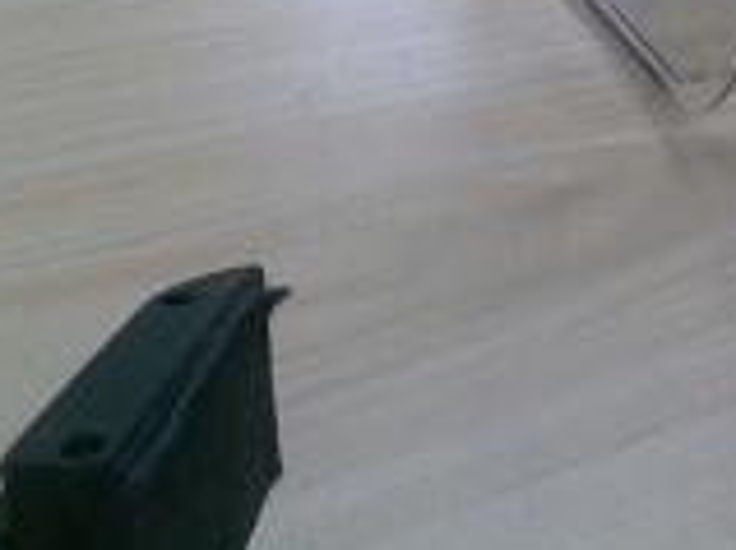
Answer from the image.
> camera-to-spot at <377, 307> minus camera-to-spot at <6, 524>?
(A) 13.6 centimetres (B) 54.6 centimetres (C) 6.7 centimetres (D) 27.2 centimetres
A
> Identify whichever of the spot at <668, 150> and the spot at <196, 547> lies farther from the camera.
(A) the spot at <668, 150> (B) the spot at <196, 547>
A
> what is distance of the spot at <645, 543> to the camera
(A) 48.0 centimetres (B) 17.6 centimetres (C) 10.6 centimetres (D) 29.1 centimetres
B
